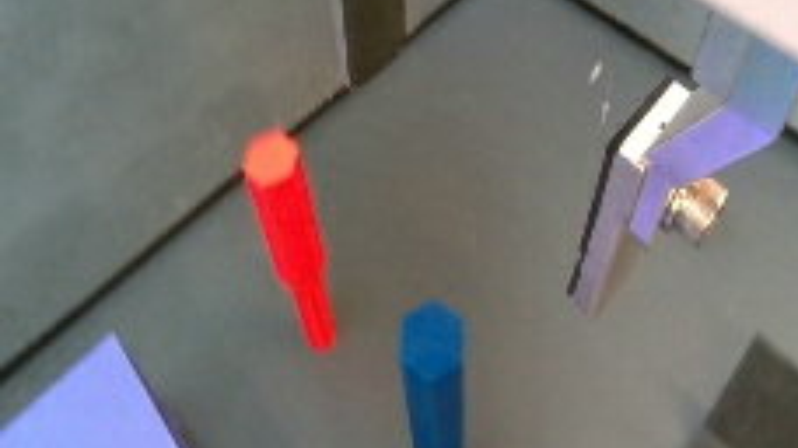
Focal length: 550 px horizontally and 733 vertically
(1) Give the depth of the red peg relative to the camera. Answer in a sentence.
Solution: In camera coordinates, the red peg has a depth of 21.2 cm.
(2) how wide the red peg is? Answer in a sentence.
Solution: Edge to edge, the red peg spans 2.0 cm.
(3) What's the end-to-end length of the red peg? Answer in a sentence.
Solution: From one end to the other, the red peg is roughly 9.8 cm.
